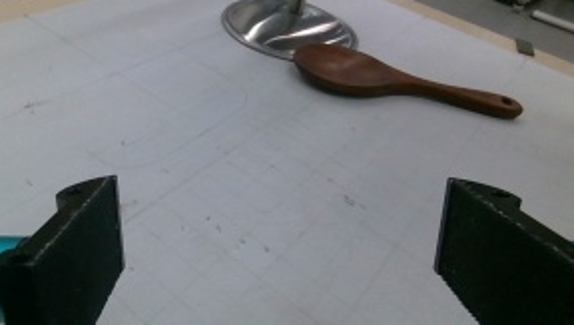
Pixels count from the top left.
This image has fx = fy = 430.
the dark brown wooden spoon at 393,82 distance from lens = 41 cm
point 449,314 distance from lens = 24 cm
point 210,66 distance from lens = 38 cm
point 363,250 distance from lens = 26 cm
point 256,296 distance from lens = 22 cm
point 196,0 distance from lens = 49 cm
